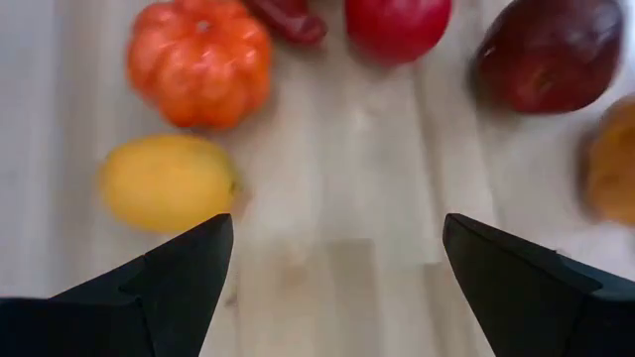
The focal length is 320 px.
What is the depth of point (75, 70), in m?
0.225
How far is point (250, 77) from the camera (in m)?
0.180
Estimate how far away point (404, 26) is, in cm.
18.2
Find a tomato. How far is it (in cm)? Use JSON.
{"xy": [395, 28], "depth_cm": 18.3}
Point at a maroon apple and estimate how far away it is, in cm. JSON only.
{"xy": [548, 55], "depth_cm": 17.4}
